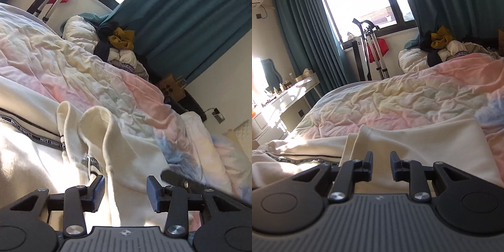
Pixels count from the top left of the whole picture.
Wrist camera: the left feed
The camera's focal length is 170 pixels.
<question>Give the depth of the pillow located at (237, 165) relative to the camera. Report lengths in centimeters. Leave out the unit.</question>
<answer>90.4</answer>
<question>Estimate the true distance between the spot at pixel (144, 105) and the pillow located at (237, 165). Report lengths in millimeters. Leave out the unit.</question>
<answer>721</answer>
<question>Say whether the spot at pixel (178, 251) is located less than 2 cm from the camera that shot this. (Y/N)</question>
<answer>N.</answer>
